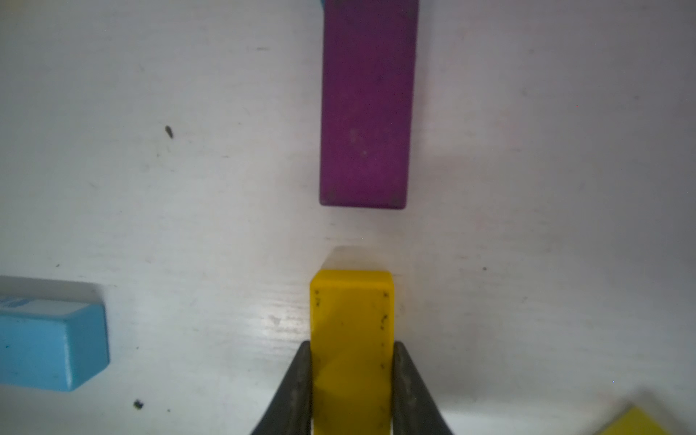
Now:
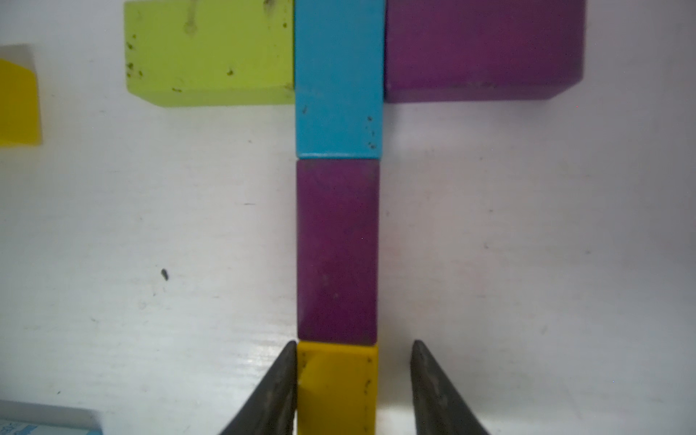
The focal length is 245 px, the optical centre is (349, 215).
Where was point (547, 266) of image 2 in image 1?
[588, 116]
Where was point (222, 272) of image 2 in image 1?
[232, 128]
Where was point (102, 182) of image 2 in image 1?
[96, 24]
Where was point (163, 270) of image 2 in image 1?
[167, 127]
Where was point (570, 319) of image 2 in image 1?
[609, 175]
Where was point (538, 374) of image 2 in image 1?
[570, 236]
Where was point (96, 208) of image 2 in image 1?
[91, 55]
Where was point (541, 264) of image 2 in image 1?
[582, 113]
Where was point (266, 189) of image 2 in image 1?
[282, 31]
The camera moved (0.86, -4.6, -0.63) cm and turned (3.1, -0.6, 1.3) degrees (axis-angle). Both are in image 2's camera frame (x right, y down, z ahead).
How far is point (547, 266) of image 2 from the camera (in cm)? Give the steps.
In image 1: (588, 116)
Lens distortion: small
Corrected for the turn = (588, 116) rotated by (-3.1, 0.6, -1.3) degrees = (586, 125)
Disparity in y = 125 - 266 = -141 px
Pixels from centre = 125 - 215 = -90 px
Depth = (focal length * move down - pixels from centre * move ahead) / disparity = (245 * (-4.6) - (-90) * (-0.63)) / (-141) = (-1127 - 56.7) / (-141) = -1183.7 / (-141) = 8.4 cm
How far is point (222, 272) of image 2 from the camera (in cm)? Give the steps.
In image 1: (232, 128)
Lens distortion: small
Corrected for the turn = (232, 128) rotated by (-3.1, 0.6, -1.3) degrees = (235, 146)
Disparity in y = 146 - 272 = -126 px
Pixels from centre = 146 - 215 = -69 px
Depth = (focal length * move down - pixels from centre * move ahead) / disparity = (245 * (-4.6) - (-69) * (-0.63)) / (-126) = (-1127 - 43.47) / (-126) = -1170.47 / (-126) = 9.3 cm
